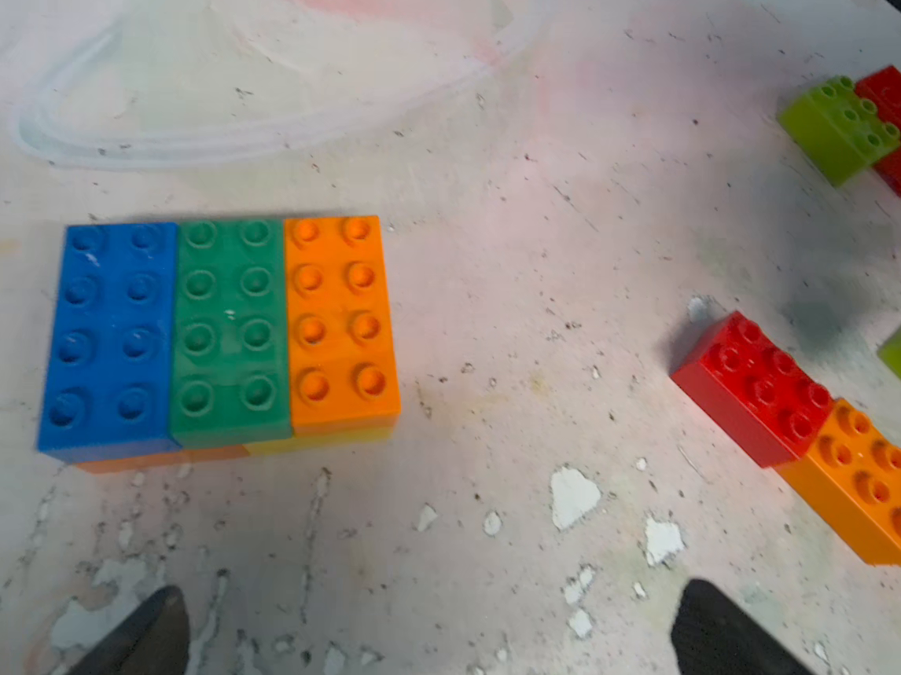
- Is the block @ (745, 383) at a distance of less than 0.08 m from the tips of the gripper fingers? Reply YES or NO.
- NO
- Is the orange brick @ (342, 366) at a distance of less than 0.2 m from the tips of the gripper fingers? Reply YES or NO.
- YES
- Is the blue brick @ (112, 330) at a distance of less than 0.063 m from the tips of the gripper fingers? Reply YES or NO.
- NO
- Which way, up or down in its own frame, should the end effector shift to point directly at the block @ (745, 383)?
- down
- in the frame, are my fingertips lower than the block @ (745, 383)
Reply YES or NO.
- YES
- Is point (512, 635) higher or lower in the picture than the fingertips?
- lower
